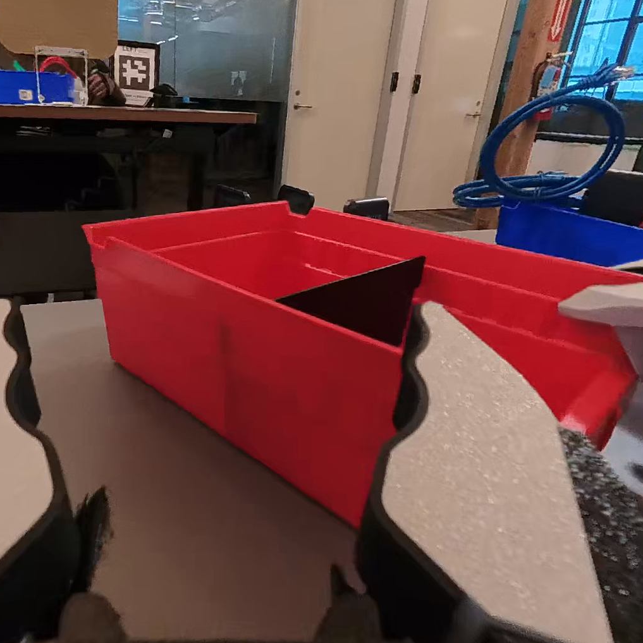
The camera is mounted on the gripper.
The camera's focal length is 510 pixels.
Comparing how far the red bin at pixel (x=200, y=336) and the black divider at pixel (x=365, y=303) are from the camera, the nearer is the red bin.
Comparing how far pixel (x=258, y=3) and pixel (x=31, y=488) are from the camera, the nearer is pixel (x=31, y=488).
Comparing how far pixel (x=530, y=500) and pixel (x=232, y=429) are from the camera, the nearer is pixel (x=530, y=500).
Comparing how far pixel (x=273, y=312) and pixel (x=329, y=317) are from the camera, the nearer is pixel (x=273, y=312).
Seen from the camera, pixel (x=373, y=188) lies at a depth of 4.94 m.
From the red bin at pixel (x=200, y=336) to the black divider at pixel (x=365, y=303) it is 0.13 m.
